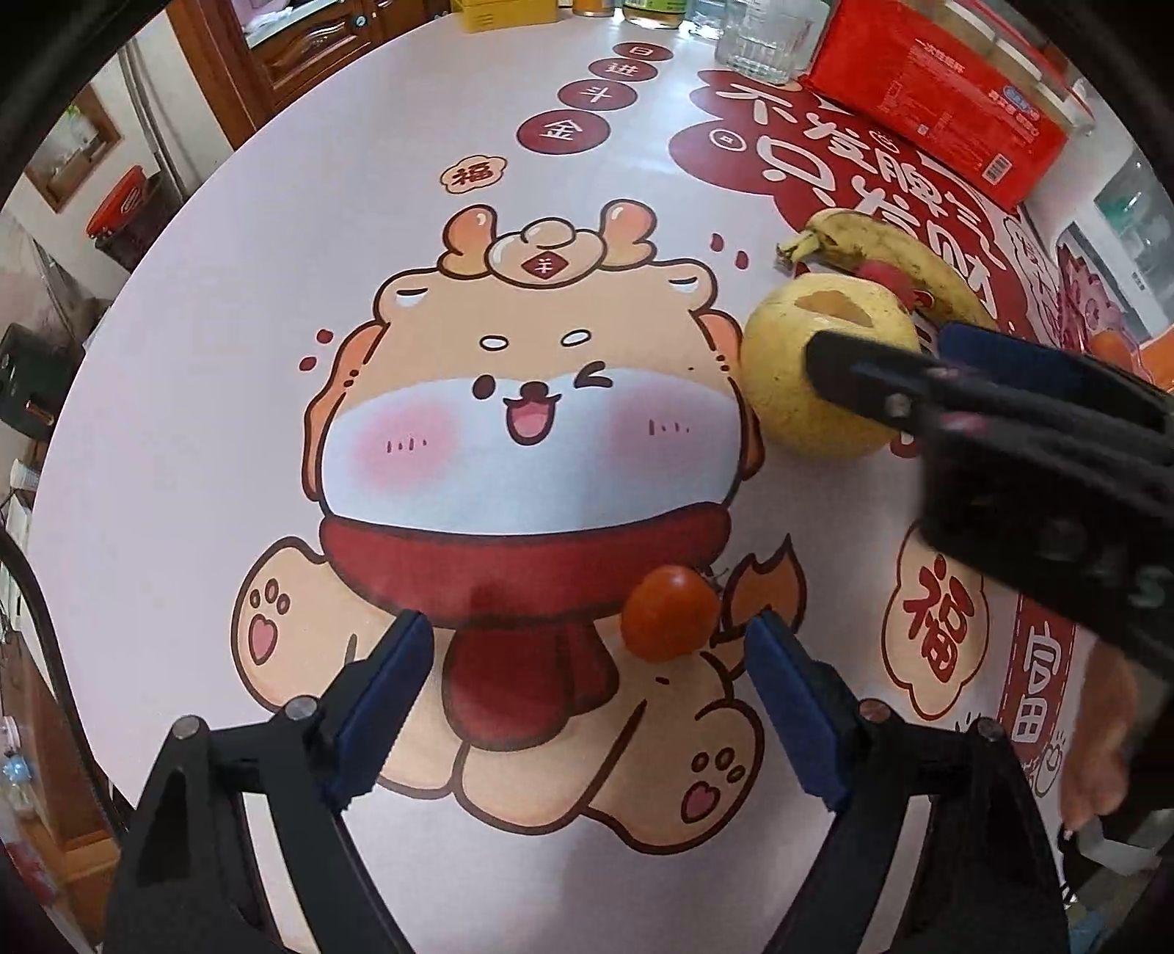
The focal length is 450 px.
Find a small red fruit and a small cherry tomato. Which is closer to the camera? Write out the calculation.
Small red fruit: at (885, 276), depth ≈ 15.8 cm
Small cherry tomato: at (670, 613), depth ≈ 12.5 cm
Compare the depths: 12.5 < 15.8
Closer: small cherry tomato
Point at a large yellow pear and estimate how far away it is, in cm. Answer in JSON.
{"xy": [793, 390], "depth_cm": 12.2}
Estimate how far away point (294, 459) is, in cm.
15.3
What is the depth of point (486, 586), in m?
0.146
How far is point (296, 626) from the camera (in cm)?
13.9
